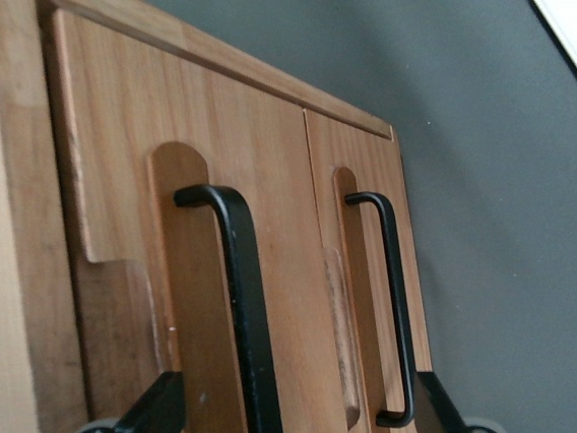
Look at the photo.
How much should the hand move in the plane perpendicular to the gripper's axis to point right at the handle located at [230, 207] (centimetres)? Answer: 2.5 cm to the left / 6.7 cm up.
